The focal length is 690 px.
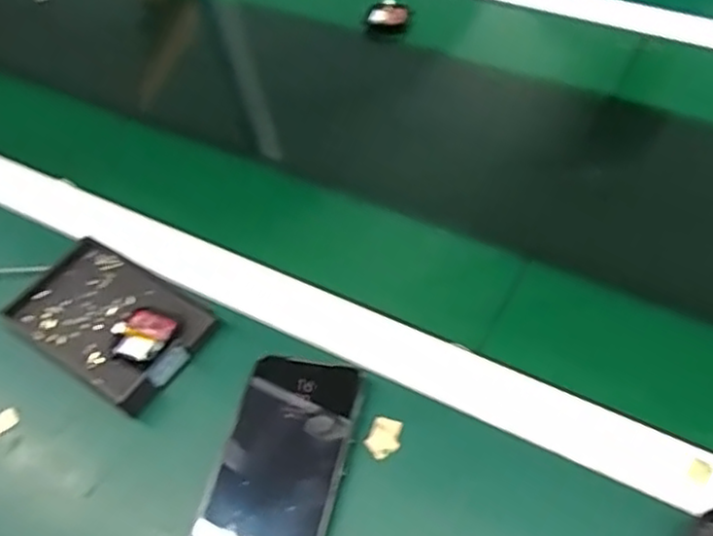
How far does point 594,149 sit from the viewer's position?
0.97m

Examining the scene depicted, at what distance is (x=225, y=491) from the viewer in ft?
1.38

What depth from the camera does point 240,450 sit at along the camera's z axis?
43.4 centimetres

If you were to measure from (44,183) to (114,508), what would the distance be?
0.34m

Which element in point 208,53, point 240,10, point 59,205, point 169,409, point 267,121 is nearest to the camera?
point 169,409

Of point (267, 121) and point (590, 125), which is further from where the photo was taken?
point (267, 121)

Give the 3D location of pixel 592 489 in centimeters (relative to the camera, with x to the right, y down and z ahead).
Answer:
(13.9, 13.1, 39.3)

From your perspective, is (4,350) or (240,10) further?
(240,10)

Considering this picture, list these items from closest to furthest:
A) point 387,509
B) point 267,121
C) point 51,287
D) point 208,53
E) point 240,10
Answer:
point 387,509 < point 51,287 < point 240,10 < point 267,121 < point 208,53

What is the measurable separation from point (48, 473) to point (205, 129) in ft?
2.83

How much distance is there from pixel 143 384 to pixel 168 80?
97.3 centimetres

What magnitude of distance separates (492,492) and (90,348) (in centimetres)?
29.4

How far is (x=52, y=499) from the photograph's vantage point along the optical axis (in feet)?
1.47

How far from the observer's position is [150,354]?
1.583 ft

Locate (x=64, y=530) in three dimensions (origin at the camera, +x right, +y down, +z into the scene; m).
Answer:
(-0.181, 0.164, 0.438)

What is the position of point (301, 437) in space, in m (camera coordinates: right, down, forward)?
(-0.034, 0.106, 0.433)

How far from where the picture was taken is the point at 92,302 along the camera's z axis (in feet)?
1.72

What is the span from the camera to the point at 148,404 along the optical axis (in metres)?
0.48

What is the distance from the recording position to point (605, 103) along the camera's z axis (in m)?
0.92

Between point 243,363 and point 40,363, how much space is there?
0.14 meters

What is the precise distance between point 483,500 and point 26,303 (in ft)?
1.18

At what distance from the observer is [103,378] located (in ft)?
1.59

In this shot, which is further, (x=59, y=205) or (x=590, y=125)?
(x=590, y=125)
